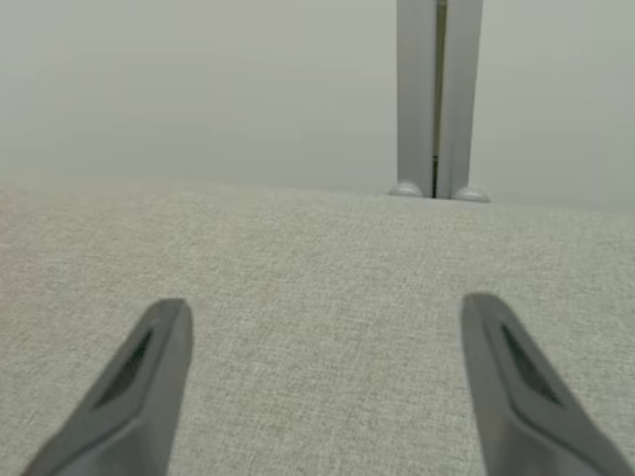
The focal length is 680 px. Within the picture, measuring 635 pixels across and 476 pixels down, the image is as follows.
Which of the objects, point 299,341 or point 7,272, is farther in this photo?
point 7,272

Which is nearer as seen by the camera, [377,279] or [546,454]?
[546,454]

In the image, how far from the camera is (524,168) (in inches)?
27.25

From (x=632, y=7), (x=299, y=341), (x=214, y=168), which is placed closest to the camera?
(x=299, y=341)

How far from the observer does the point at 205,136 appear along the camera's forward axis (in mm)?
778

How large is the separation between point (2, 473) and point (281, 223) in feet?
0.653

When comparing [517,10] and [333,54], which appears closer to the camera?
[517,10]

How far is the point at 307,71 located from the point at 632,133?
322 millimetres

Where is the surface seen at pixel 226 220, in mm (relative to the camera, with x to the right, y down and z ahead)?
(-53, -9, 388)

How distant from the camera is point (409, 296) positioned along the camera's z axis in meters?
0.307

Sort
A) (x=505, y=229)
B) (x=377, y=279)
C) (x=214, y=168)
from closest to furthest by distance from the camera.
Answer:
(x=377, y=279)
(x=505, y=229)
(x=214, y=168)

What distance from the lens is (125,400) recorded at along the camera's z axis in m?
0.085

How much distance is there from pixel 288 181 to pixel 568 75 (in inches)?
12.30

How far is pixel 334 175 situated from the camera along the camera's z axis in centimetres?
75.5

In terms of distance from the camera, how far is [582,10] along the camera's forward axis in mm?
604

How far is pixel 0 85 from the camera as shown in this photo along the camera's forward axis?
0.831 m

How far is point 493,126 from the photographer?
2.239ft

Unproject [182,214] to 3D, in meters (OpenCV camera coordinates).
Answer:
(-0.081, -0.014, 0.403)

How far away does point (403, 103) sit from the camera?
69.7cm

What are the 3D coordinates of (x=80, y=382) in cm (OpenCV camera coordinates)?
(-9.5, 5.8, 26.5)

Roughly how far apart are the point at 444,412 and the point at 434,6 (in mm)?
495

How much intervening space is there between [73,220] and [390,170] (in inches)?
16.09

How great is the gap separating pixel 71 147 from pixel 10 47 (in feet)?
0.444
